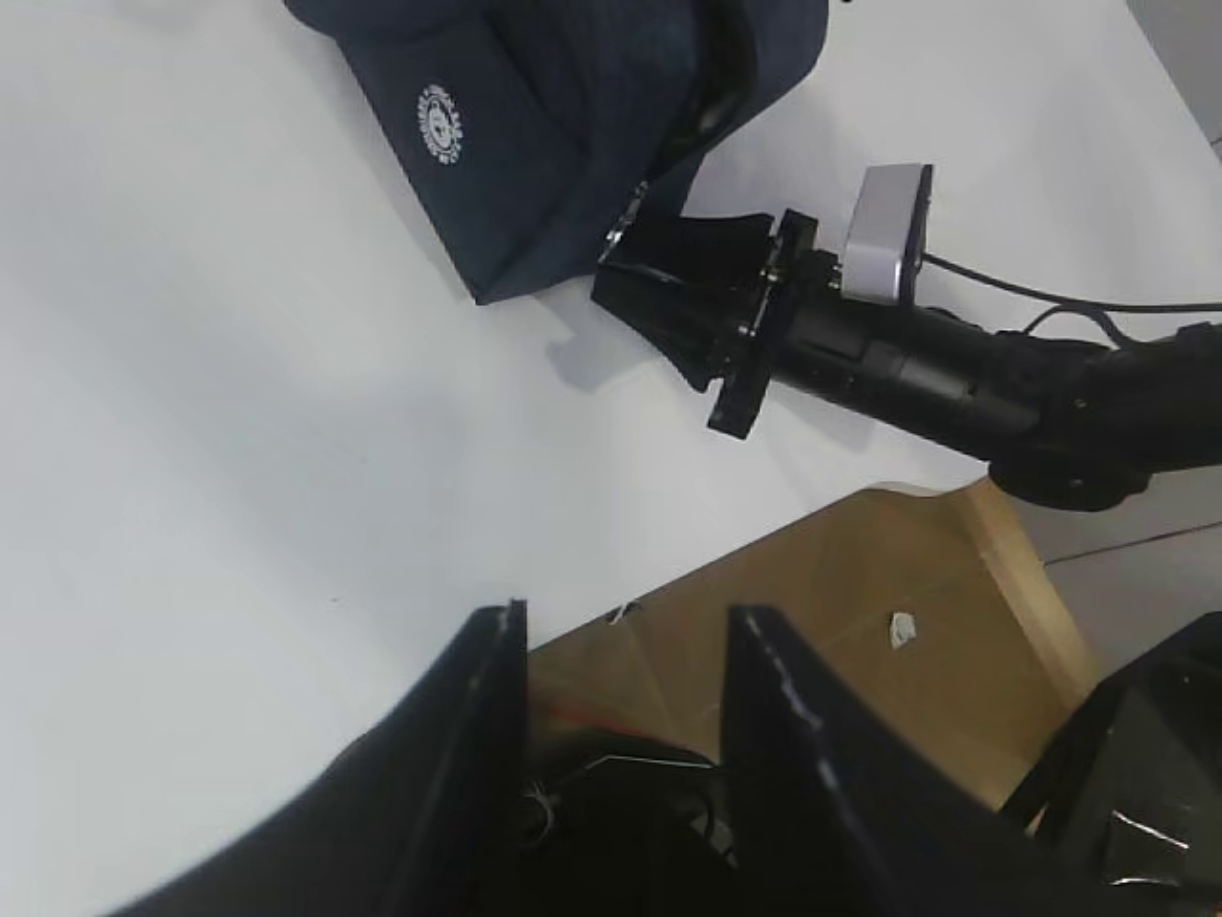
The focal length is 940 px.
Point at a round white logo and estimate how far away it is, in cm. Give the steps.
Pixel: (440, 119)
Endpoints: (441, 86), (441, 161)
Apparent size = 161 - 86 = 75 px
True size ≈ 3.5 cm
Distance from the camera = focal length × true size / apparent size = 940 × 3.5 / 75 = 43.9 cm
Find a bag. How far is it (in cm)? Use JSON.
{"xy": [527, 113], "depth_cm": 37.6}
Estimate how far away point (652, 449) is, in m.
0.502
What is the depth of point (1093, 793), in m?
0.561
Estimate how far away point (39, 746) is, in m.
0.376
